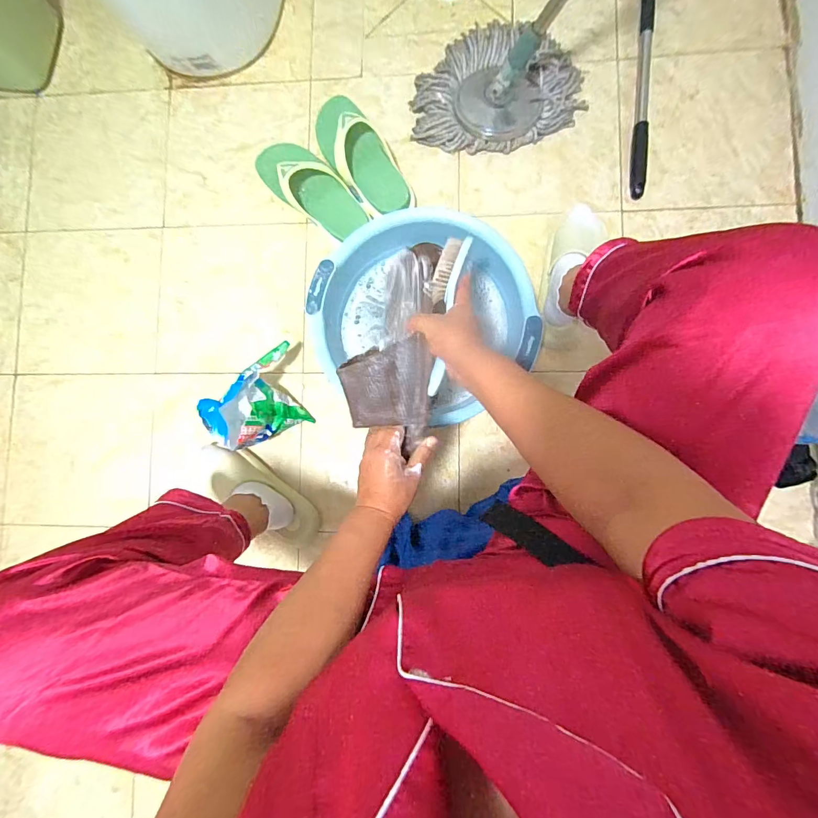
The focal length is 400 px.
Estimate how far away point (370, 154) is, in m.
0.75
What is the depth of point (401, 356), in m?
0.48
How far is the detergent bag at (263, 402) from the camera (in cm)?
74.8
